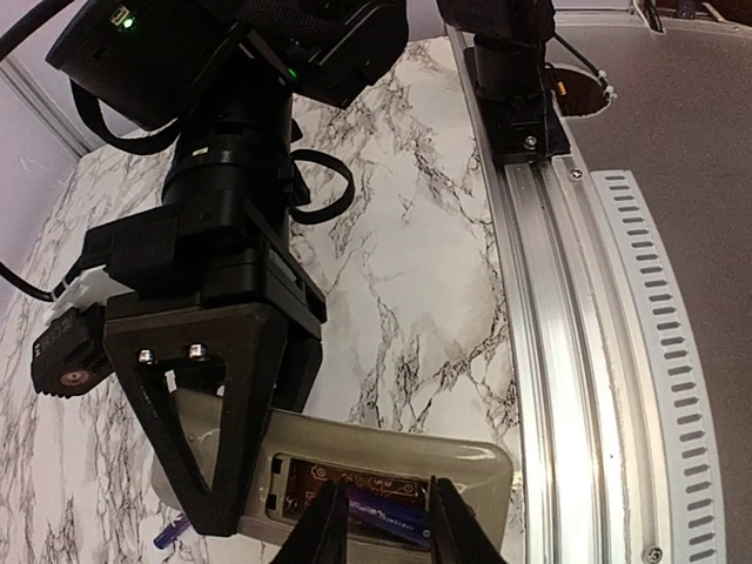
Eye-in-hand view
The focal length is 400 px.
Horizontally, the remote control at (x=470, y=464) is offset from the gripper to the right.
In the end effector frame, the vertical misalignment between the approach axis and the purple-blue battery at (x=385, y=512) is nineteen millimetres down.
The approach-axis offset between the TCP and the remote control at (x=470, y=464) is seventeen millimetres.
